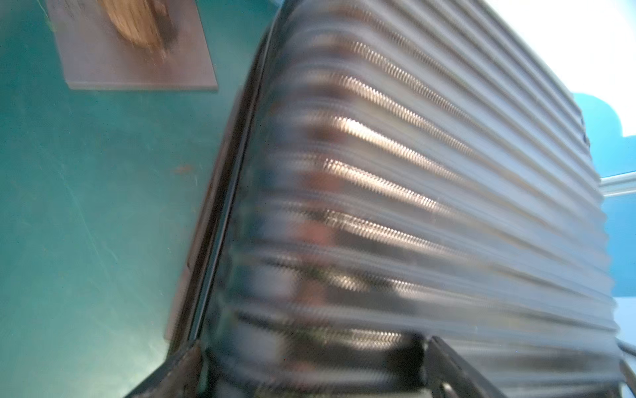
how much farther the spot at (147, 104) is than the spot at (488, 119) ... 0.105 m
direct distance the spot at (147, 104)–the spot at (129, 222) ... 0.122 m
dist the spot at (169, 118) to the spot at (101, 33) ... 0.100 m
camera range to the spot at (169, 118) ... 0.254 m
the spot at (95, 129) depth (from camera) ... 0.224 m
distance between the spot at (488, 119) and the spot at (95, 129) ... 0.344 m
